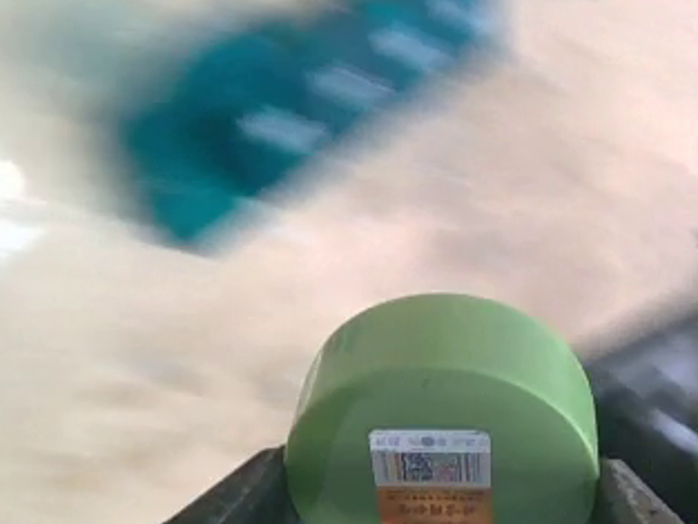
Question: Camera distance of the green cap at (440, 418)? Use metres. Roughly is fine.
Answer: 0.13 metres

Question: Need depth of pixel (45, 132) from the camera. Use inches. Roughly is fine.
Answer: 9 inches

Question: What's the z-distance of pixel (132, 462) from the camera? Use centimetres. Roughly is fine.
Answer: 28 centimetres

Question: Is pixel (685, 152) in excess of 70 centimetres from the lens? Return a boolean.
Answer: false

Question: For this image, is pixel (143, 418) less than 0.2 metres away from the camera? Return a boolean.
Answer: false

